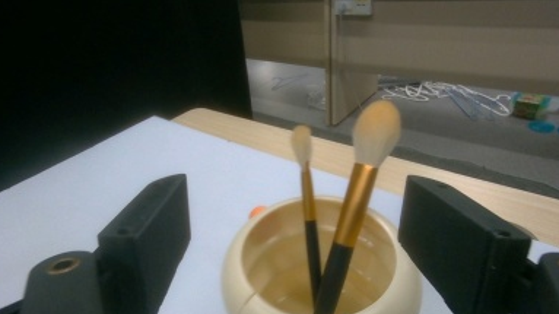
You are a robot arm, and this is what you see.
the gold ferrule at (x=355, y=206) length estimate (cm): 4
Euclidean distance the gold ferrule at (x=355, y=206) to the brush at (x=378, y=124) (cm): 4
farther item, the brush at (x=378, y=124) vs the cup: cup
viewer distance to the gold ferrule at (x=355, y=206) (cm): 17
